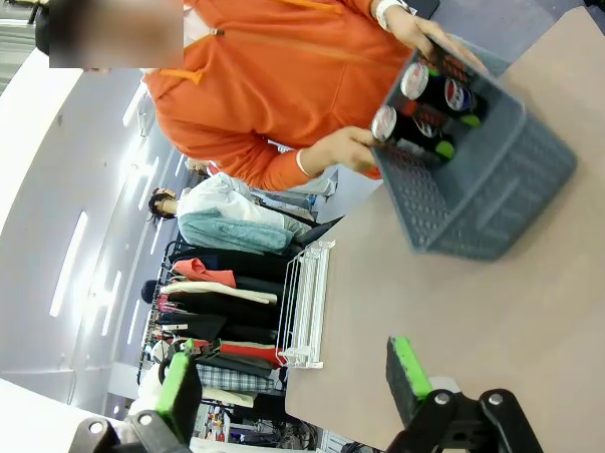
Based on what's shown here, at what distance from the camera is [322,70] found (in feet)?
1.916

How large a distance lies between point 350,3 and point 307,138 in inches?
10.28

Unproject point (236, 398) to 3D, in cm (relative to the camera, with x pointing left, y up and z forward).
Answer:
(33.6, -87.9, 171.0)

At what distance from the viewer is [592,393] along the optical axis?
0.778 feet

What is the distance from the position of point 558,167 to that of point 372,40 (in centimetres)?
38.3

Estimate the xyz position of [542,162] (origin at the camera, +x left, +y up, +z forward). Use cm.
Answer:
(-24.1, 6.5, 31.0)

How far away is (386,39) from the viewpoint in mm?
568

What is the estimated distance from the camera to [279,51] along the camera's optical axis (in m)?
0.561

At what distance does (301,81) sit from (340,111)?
0.089 meters

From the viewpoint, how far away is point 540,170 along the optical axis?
1.040 ft

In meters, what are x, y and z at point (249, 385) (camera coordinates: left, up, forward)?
(0.264, -0.796, 1.703)

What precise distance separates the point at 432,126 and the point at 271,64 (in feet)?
0.926

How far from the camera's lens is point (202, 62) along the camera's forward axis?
559 millimetres

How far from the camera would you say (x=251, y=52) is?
560 mm

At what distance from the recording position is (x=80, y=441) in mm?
73

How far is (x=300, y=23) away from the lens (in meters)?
0.544
